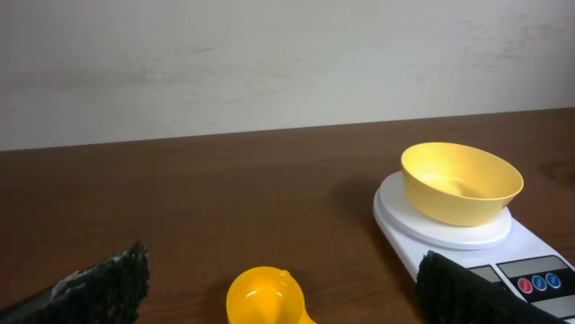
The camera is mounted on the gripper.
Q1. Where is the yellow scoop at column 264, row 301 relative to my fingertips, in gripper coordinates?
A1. Left by 0.020 m, down by 0.152 m, forward by 0.107 m

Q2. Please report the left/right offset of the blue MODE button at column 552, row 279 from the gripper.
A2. Right by 0.247 m

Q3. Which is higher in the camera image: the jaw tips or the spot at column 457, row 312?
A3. The jaw tips

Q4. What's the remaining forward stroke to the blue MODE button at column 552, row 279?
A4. 0.124 m

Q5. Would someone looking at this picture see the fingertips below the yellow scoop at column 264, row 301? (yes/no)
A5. No

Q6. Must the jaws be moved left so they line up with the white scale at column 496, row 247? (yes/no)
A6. No

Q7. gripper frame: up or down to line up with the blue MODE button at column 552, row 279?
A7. Down

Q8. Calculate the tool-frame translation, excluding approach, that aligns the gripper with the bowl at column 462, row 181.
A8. Right by 0.220 m, down by 0.110 m

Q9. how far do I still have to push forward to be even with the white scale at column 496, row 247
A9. 0.159 m

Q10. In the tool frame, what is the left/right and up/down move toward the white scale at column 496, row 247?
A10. Right by 0.216 m, down by 0.138 m

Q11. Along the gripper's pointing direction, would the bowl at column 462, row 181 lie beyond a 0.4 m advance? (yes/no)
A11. No

